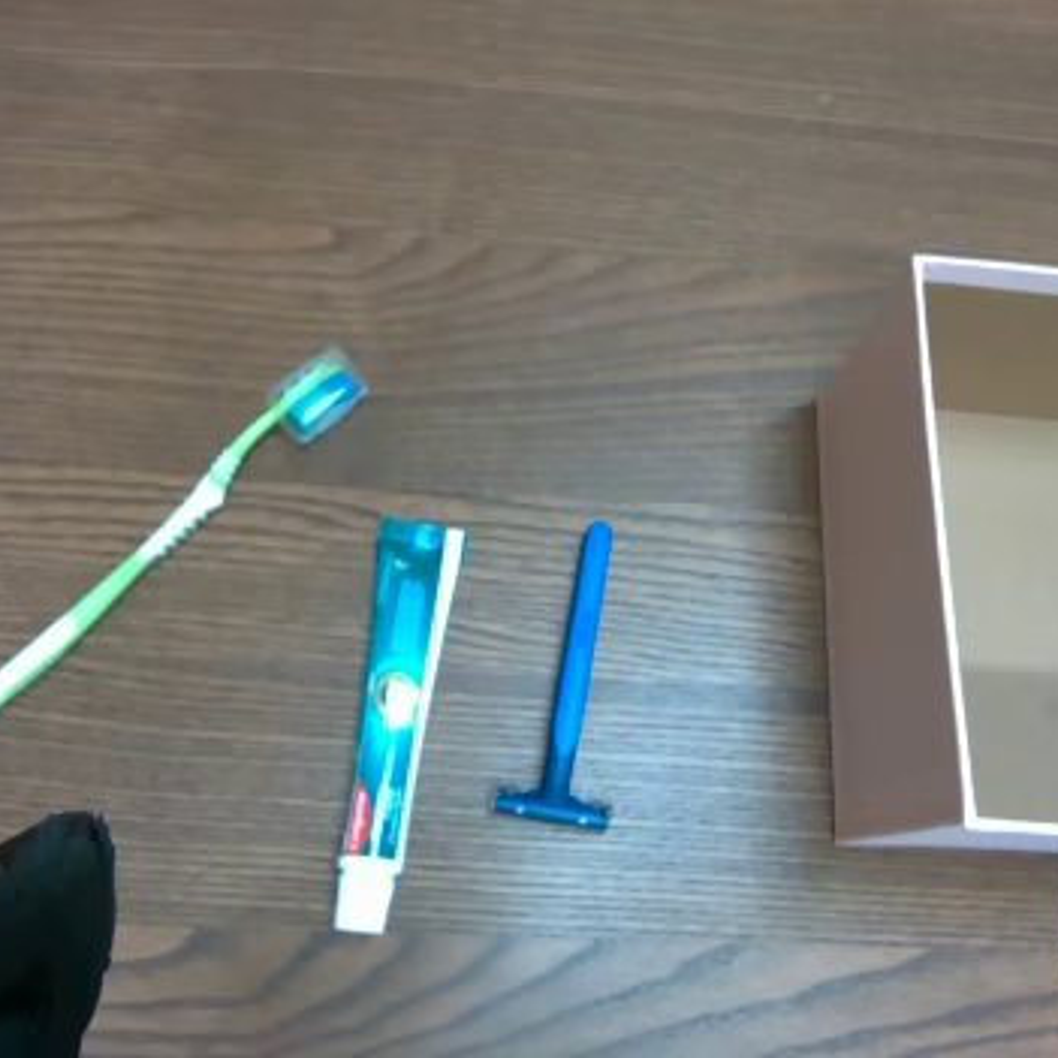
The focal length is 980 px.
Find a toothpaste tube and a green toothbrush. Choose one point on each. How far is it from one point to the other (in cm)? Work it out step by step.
Toothpaste tube: at (423, 547), depth ≈ 37.1 cm
Green toothbrush: at (324, 390), depth ≈ 38.5 cm
Difference across the image ≈ 7.4 cm
Depth difference = 38.5 − 37.1 = 1.4 cm
Straight-line distance = √(difference across the image² + depth difference²) = √(7.4² + 1.4²) = 7.5 cm
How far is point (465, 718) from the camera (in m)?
0.357
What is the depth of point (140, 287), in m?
0.406
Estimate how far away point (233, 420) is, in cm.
38.9
